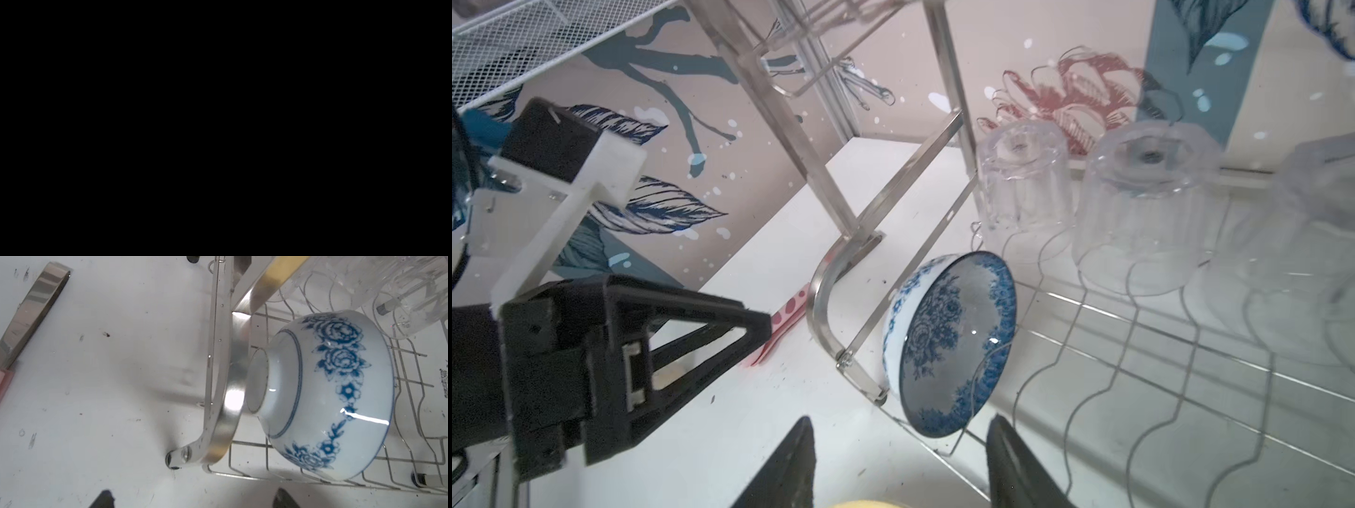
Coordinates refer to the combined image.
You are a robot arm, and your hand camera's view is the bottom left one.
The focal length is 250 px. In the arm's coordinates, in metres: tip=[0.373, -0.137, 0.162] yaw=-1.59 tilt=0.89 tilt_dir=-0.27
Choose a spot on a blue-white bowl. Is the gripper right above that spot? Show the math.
Blue-white bowl: pixel (328, 393)
Spot straight below the gripper: (141, 481)
Offset right in the image ~ 0.085 m
Offset up in the image ~ 0.047 m
Image right, in the arm's axes = (cos(yaw), sin(yaw)) = (cos(-1.59), sin(-1.59)) = (-0.019, -1.000)
Image up, in the arm's axes = (-sin(yaw), cos(yaw)) = (1.000, -0.019)
Move = offset right * image right + offset up * image up = 0.085 * (-0.019, -1.000) + 0.047 * (1.000, -0.019) = (0.045, -0.086) m
Target = tip + move = (0.373, -0.137) + (0.045, -0.086) = (0.418, -0.223) m
Distance to move = sqrt(0.045**2 + (-0.086)**2) = 0.097 m
Lined up (within 0.02 m)? 0.097 >= 0.02, so no
